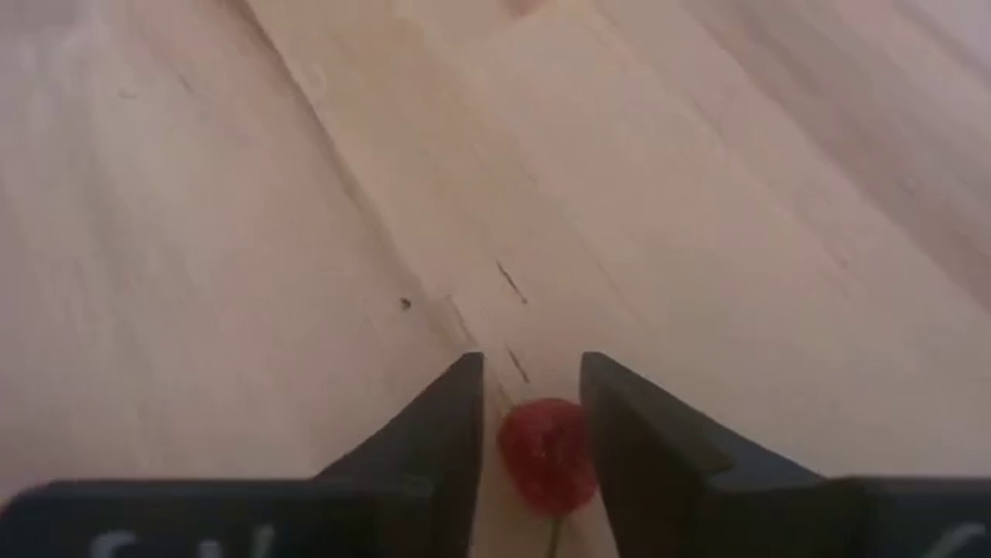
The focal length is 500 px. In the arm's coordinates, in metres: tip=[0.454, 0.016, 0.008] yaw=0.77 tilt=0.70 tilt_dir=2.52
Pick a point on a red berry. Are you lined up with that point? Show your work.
Red berry: pixel (542, 433)
Going straight down, the gripper lands at: (543, 378)
Error right in the image ≈ 0.000 m
Error up in the image ≈ -0.013 m
Image right, in the arm's axes = (cos(yaw), sin(yaw)) = (cos(0.77), sin(0.77)) = (0.718, 0.696)
Image up, in the arm's axes = (-sin(yaw), cos(yaw)) = (-0.696, 0.718)
Move = error right × image right + error up × image up = 0.000 × (0.718, 0.696) + (-0.013) × (-0.696, 0.718) = (0.009, -0.009) m
Goal = tip + move = (0.454, 0.016) + (0.009, -0.009) = (0.463, 0.007) m
Distance to move = √(0.009² + (-0.009)²) = 0.013 m
Lined up (within 0.02 m)? 0.013 < 0.02, so yes
